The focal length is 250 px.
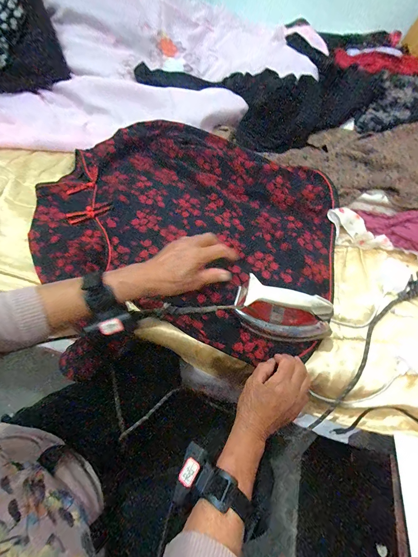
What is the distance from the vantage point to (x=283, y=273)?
1.673 ft

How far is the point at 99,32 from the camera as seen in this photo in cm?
76.1

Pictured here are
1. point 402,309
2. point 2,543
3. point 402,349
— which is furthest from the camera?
point 402,309

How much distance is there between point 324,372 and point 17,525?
1.378ft

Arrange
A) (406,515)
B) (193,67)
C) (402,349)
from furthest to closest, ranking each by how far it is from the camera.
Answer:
(193,67), (402,349), (406,515)

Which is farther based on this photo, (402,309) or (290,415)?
(402,309)

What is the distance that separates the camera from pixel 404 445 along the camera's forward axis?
1.284 feet

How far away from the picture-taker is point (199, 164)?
2.128ft

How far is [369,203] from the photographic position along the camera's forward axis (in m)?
0.61

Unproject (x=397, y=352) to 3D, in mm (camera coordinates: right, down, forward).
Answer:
(320, 127, 433)

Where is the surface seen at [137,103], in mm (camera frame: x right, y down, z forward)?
(-207, -510, 741)

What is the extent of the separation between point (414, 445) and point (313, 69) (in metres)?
1.04

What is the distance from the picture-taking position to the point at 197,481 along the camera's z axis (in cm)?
33.6

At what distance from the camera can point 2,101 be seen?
2.299 feet

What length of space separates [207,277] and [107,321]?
0.16m

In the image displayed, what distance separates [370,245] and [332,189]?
154 millimetres

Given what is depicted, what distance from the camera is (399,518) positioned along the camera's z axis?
0.35 meters

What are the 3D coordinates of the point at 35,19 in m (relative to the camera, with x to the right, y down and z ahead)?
(-0.573, -0.853, 0.840)

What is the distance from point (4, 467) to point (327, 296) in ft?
1.66

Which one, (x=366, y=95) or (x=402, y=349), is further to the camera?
(x=366, y=95)

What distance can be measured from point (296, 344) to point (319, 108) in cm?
70.9

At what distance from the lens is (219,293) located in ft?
1.56

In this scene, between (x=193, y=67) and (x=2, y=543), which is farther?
(x=193, y=67)
